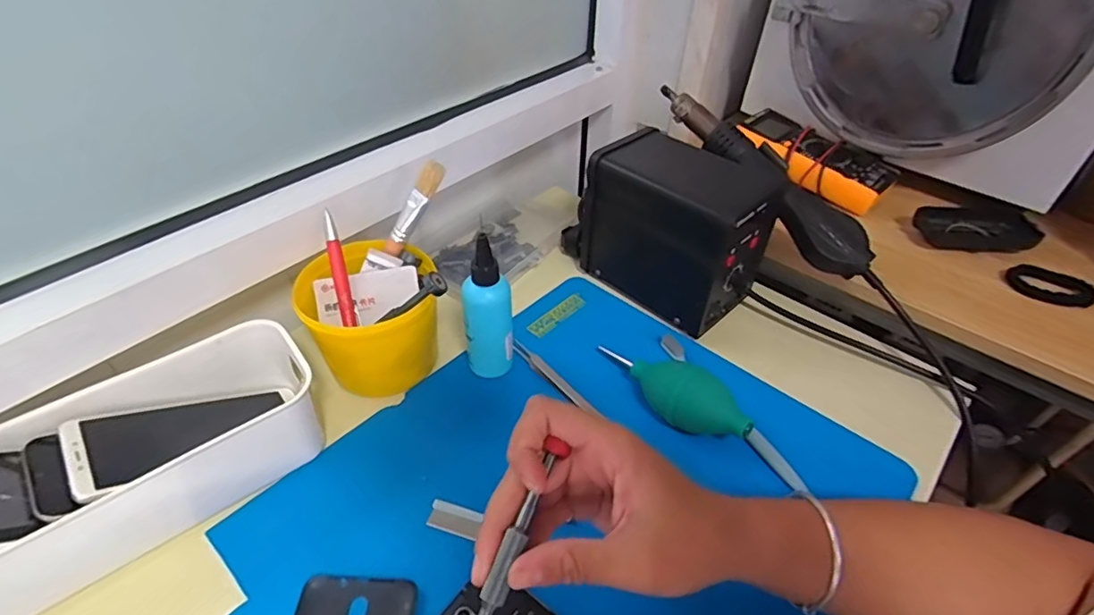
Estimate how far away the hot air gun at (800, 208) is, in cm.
52.3
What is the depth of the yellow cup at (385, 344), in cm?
46.2
